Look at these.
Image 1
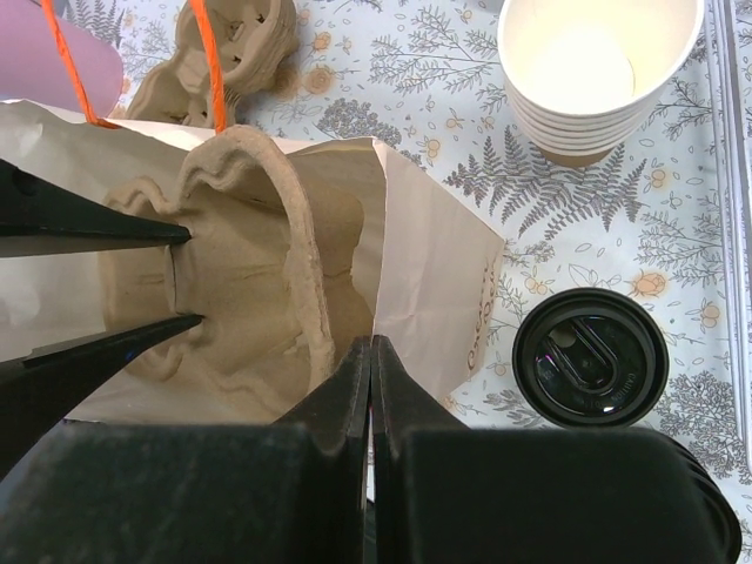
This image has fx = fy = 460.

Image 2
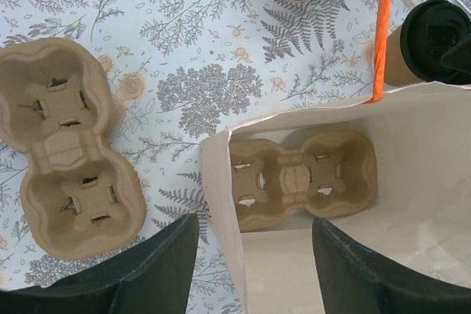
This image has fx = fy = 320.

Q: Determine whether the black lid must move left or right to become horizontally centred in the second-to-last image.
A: left
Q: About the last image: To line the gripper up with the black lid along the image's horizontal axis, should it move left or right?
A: right
